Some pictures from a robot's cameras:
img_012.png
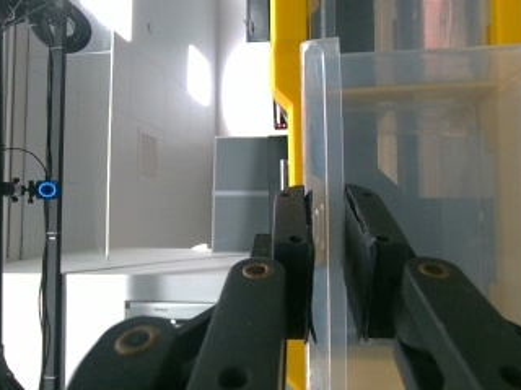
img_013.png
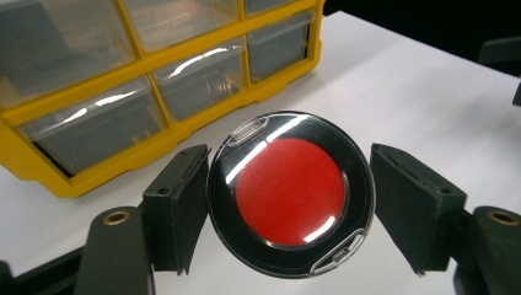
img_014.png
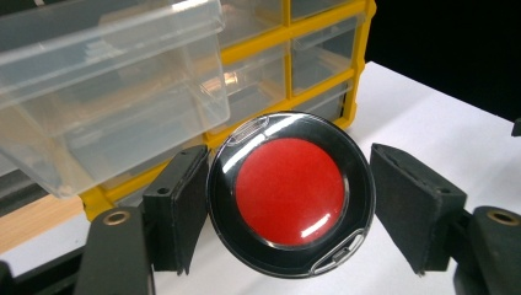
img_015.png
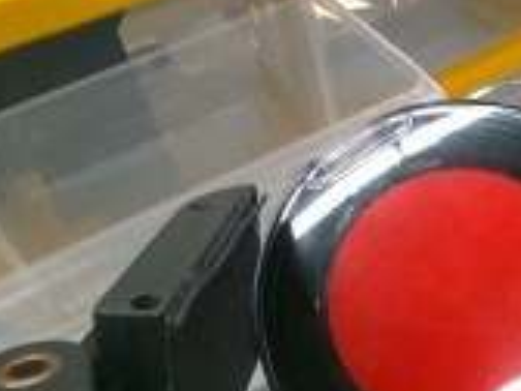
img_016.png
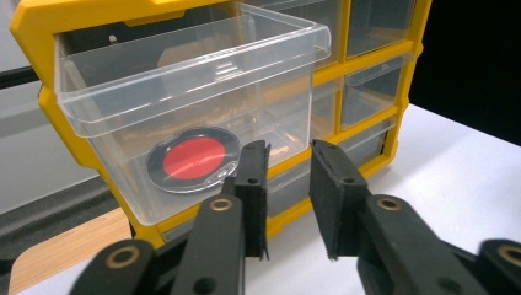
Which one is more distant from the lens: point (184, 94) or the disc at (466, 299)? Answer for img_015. point (184, 94)
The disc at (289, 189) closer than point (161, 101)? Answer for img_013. Yes
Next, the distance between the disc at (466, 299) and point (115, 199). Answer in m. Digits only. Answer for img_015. 0.18
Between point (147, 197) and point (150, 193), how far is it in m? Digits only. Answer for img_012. 0.05
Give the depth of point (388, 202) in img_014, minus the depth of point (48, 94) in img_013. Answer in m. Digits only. -0.14
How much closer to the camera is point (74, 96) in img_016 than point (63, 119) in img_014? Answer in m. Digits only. 0.04
